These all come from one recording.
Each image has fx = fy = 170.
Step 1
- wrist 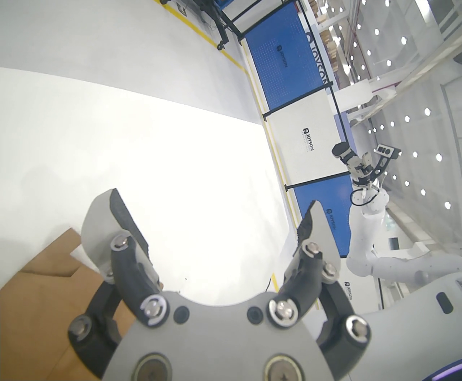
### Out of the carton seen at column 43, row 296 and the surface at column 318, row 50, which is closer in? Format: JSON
{"result": "carton seen at column 43, row 296"}

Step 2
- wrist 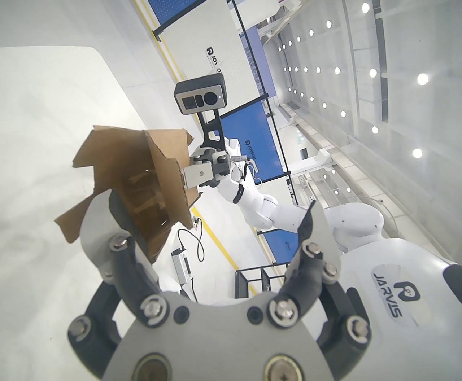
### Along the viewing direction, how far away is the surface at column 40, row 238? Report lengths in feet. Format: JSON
{"result_ft": 0.9}

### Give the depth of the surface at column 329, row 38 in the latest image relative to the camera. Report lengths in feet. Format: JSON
{"result_ft": 14.1}

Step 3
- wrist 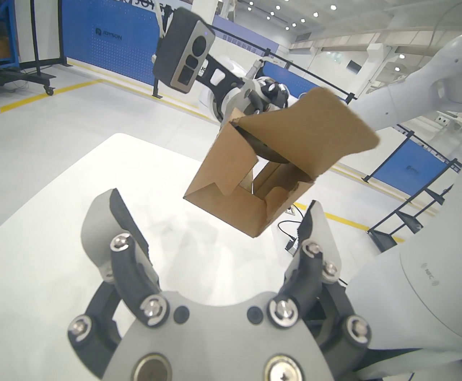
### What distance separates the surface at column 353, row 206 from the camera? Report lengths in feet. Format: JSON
{"result_ft": 7.6}

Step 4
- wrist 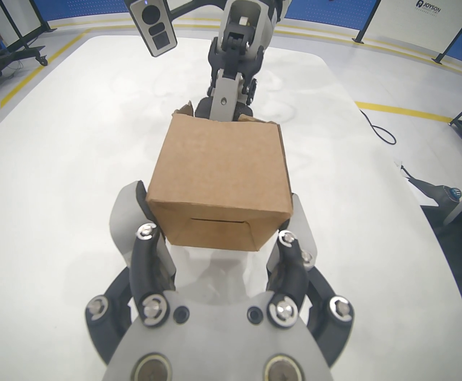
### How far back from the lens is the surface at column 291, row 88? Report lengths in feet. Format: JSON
{"result_ft": 1.1}

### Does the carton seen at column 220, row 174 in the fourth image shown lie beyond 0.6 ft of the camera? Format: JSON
{"result": false}

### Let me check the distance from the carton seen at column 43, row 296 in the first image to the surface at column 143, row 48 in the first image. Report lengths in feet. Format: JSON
{"result_ft": 5.1}

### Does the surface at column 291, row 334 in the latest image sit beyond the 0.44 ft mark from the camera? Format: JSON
{"result": false}

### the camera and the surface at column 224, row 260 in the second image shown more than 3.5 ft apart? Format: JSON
{"result": true}

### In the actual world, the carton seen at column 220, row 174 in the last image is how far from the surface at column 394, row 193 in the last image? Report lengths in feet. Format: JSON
{"result_ft": 0.8}

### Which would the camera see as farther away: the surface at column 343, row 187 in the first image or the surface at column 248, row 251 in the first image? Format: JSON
{"result": "surface at column 343, row 187 in the first image"}

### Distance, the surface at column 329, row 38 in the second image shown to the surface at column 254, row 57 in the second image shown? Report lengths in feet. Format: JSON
{"result_ft": 12.8}

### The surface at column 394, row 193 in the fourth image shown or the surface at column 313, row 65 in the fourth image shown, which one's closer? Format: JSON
{"result": "surface at column 394, row 193 in the fourth image shown"}

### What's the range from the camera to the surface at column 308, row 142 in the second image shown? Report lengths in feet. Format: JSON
{"result_ft": 19.5}

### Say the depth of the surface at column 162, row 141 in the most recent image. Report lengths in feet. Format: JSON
{"result_ft": 0.7}

